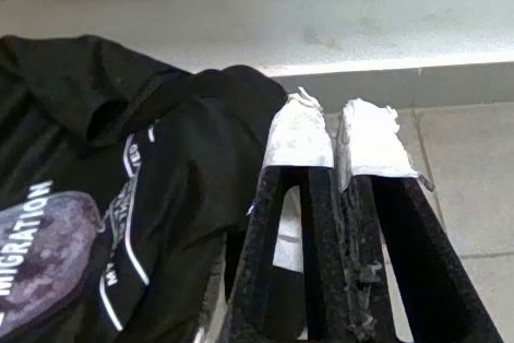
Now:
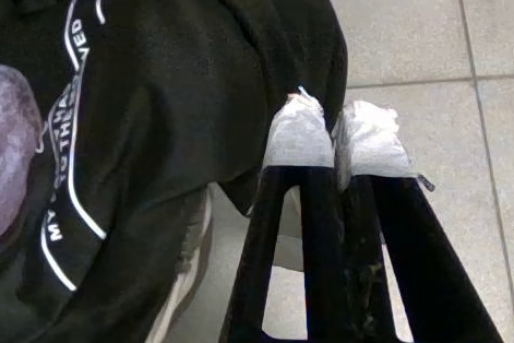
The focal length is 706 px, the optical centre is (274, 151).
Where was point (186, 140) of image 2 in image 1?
[211, 197]
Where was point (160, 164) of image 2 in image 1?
[193, 214]
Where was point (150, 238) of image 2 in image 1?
[182, 275]
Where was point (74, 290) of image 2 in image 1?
[121, 329]
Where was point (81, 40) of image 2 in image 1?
[135, 156]
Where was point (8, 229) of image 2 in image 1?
[72, 290]
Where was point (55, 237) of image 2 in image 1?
[111, 282]
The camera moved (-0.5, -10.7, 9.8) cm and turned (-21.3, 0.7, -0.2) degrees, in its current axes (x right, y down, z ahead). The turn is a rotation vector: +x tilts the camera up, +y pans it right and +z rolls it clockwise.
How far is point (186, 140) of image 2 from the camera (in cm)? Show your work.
Same point in image 1: (211, 197)
Lens distortion: small
Corrected for the turn = (211, 197) rotated by (21.3, -0.7, 0.2) degrees = (199, -73)
Shift in y = -73 - 140 = -213 px
Pixels from centre = -73 - 151 = -224 px
Depth = (focal length * move down - pixels from centre * move ahead) / shift = (706 * (-10.7) - (-224) * 9.8) / (-213) = (-7554.2 - (-2195.2)) / (-213) = -5359 / (-213) = 25.2 cm
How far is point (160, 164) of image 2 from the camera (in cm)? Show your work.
Same point in image 1: (193, 214)
Lens distortion: small
Corrected for the turn = (193, 214) rotated by (21.3, -0.7, 0.2) degrees = (181, -55)
Shift in y = -55 - 164 = -219 px
Pixels from centre = -55 - 151 = -206 px
Depth = (focal length * move down - pixels from centre * move ahead) / shift = (706 * (-10.7) - (-206) * 9.8) / (-219) = (-7554.2 - (-2018.8)) / (-219) = -5535.4 / (-219) = 25.3 cm
